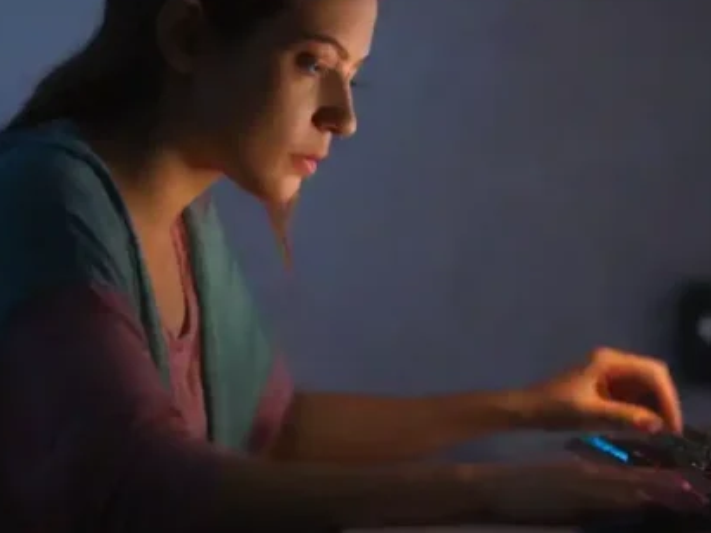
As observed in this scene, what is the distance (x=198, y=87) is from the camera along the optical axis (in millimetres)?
1137

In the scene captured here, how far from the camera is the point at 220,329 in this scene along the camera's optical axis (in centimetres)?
132

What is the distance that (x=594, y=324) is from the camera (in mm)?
2282

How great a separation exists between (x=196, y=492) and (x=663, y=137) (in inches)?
62.7

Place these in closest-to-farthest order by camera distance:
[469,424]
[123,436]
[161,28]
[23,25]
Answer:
[123,436], [161,28], [469,424], [23,25]

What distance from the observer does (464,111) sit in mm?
2221

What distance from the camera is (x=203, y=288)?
4.29 feet

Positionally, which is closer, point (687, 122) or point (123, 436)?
point (123, 436)

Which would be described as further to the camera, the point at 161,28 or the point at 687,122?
the point at 687,122

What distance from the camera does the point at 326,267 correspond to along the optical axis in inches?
86.9

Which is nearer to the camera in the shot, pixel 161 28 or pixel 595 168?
pixel 161 28

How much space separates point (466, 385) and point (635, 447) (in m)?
1.07

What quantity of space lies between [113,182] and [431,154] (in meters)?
1.20

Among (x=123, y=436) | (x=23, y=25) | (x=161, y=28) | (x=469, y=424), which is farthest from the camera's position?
(x=23, y=25)

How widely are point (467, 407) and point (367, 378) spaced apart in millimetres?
896

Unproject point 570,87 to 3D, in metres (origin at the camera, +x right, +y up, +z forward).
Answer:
(0.37, 0.31, 2.25)

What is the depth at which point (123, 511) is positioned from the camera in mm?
863

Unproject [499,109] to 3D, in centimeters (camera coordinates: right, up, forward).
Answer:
(24, 27, 223)

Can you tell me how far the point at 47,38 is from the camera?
214 cm

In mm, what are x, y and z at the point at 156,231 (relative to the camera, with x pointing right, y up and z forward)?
(-180, 32, 1211)

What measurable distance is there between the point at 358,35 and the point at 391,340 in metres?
1.13

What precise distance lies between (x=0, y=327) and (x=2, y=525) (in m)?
0.18

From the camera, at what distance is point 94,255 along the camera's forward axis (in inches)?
38.3
